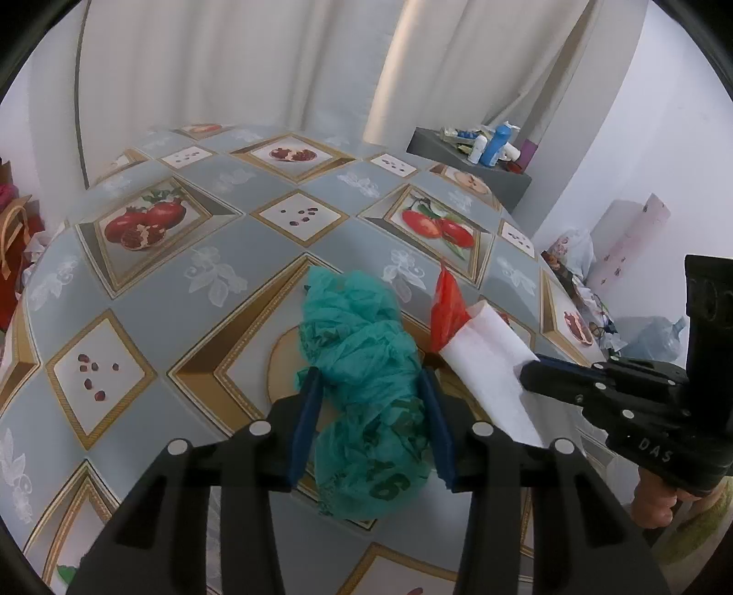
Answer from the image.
point x=264, y=282 farther than the crumpled teal plastic bag near x=362, y=353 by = 0.07 m
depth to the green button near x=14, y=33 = not found
estimated 3D distance, the table near x=193, y=284 to point x=254, y=380 = 0.08 m
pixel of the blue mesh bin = not in frame
